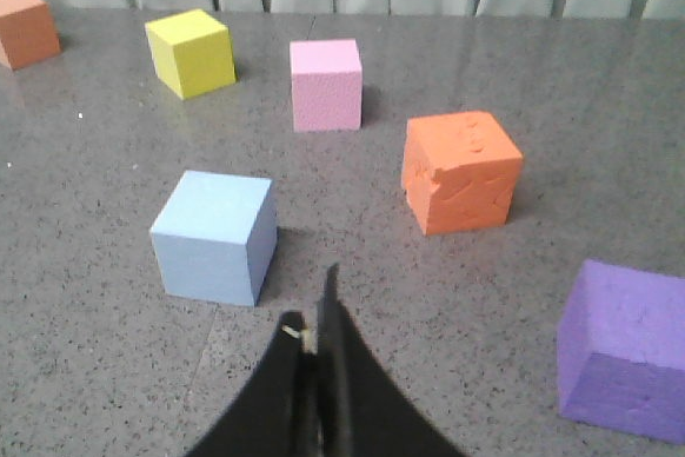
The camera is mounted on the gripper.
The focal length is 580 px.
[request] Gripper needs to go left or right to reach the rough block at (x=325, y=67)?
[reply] right
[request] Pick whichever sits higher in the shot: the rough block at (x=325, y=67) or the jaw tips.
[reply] the rough block at (x=325, y=67)
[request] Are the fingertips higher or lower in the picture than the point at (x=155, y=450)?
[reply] higher
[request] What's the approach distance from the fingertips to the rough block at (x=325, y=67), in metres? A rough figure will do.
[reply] 0.40 metres
